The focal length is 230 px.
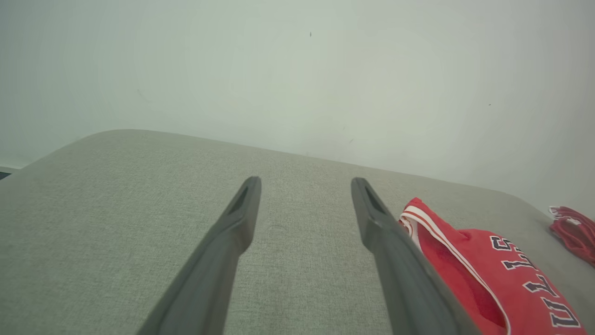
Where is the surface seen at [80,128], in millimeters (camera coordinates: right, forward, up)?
(-605, 596, 134)

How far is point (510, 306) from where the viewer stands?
212 mm

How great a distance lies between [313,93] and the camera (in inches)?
24.08

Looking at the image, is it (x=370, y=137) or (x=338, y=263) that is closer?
(x=338, y=263)

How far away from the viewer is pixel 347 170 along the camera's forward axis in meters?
0.465

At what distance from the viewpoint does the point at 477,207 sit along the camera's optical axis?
0.444 m

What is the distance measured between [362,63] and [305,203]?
1.493ft

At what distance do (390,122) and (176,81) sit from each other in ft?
1.970

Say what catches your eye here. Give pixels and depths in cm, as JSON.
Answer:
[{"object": "garment", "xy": [493, 274], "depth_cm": 24.8}]

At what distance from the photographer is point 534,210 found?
0.551 meters

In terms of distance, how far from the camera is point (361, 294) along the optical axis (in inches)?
8.74

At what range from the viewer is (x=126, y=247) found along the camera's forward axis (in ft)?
0.697

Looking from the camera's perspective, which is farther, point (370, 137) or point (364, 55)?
point (370, 137)

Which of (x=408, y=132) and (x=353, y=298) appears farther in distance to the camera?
(x=408, y=132)

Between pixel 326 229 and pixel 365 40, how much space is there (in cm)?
51.3

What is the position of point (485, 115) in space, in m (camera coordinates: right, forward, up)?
(0.579, 0.675, 0.190)

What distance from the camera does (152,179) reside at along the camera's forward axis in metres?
0.306

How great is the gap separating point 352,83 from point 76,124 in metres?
0.765
